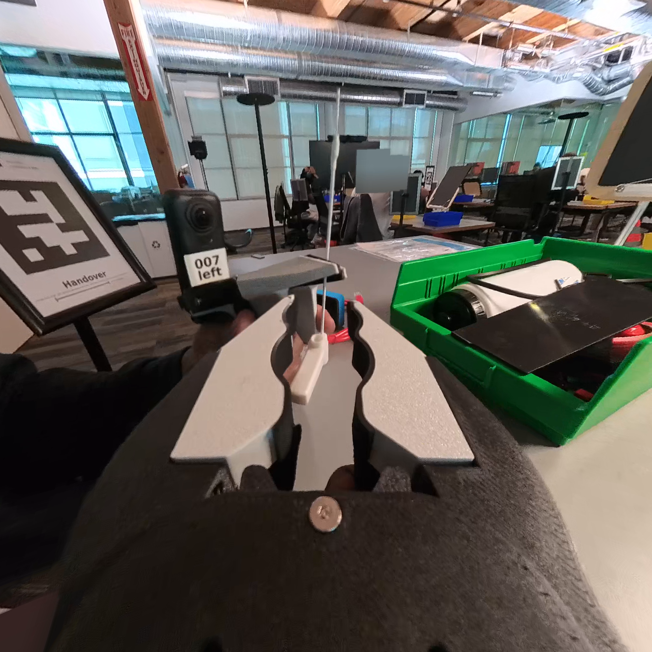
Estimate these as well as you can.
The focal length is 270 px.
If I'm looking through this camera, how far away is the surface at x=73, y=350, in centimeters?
about 212.1 centimeters
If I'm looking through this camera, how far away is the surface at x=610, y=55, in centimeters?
about 443.7 centimeters
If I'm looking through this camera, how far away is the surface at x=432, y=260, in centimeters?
about 33.8 centimeters
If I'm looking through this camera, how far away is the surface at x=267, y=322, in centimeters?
about 11.1 centimeters
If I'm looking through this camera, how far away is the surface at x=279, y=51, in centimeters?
about 405.9 centimeters
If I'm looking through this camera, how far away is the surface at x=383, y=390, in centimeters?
about 8.2 centimeters
